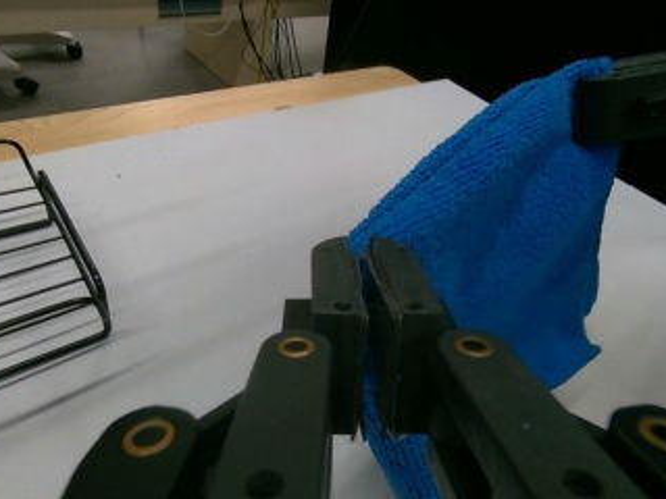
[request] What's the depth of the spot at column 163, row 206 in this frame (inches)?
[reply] 13.1 inches
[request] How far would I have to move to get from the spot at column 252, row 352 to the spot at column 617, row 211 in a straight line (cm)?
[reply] 40.2 centimetres
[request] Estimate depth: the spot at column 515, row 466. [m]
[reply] 0.048 metres
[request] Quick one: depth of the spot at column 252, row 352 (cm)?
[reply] 25.6 centimetres
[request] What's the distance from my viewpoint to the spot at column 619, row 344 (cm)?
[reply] 32.2 centimetres
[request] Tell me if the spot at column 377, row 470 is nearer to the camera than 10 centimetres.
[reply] no
